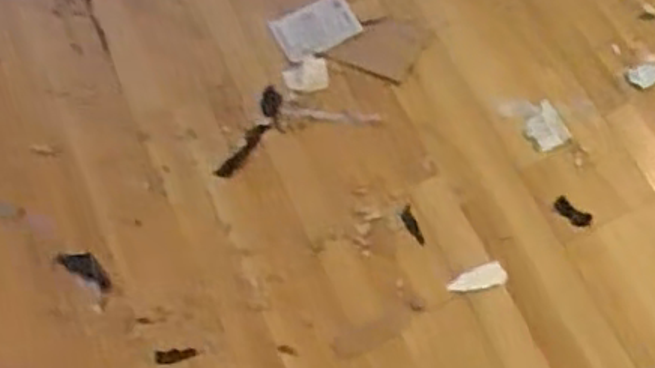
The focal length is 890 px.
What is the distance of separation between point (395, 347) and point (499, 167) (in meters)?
0.405

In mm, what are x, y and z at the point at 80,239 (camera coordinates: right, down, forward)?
(-422, 102, 1638)

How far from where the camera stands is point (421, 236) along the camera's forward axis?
160.9 centimetres

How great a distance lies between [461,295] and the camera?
1544 mm

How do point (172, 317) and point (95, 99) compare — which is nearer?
point (172, 317)

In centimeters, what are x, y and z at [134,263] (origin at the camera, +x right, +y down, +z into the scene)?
(-33.2, 14.4, 163.0)

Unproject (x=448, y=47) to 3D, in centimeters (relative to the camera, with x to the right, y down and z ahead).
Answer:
(24.5, -27.2, 179.8)

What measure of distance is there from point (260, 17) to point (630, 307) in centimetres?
90.1

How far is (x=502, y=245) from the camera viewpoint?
159.3cm

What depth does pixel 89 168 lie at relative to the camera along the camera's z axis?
1.660 m

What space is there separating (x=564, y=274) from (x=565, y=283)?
20mm

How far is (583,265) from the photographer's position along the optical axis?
5.154 ft

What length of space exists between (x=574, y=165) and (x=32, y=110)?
3.271 ft

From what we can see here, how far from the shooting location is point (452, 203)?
1630mm

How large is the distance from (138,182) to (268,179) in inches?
8.68

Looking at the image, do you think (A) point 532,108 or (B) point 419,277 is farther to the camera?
(A) point 532,108

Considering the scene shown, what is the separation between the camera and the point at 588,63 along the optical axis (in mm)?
1769

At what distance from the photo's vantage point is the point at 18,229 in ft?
5.447

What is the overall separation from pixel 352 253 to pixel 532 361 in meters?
0.373

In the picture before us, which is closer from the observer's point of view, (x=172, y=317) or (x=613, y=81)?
(x=172, y=317)

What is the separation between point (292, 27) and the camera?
1.783 metres
